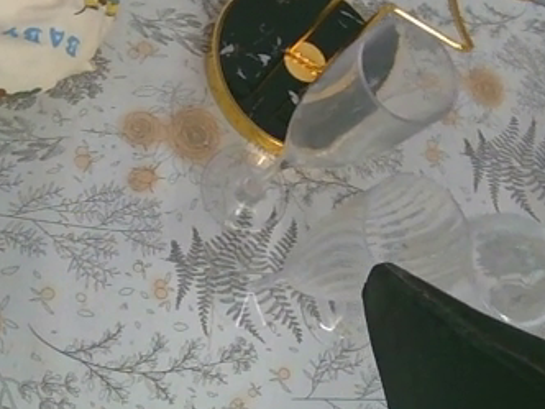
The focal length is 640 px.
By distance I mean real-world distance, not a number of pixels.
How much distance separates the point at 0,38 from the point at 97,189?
4.78 inches

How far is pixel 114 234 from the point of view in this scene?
0.44m

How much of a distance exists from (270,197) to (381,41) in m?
0.21

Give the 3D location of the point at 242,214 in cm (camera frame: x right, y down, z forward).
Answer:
(-2.4, 0.7, 48.4)

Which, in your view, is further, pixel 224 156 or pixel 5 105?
pixel 224 156

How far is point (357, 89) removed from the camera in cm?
29.7

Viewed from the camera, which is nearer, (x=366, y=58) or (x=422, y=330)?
(x=422, y=330)

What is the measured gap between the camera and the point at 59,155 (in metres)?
0.44

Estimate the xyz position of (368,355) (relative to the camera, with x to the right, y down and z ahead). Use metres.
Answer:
(0.070, 0.113, 0.497)

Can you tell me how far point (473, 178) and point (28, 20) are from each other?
1.280ft

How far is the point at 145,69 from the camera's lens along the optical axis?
18.98 inches

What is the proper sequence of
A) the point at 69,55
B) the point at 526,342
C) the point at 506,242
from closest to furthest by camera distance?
the point at 526,342, the point at 506,242, the point at 69,55

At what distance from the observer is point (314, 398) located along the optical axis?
470mm

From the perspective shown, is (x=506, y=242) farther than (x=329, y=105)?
Yes

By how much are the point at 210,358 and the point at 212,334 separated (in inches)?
0.67

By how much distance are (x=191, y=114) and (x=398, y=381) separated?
0.38 metres

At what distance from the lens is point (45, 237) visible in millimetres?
420

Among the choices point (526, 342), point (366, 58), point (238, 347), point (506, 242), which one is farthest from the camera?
point (238, 347)

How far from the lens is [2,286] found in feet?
1.32

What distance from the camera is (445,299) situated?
0.12 meters

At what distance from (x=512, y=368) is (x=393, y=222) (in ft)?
0.68

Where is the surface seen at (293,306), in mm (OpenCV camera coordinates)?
(14, 75, 482)

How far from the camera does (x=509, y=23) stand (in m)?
0.65
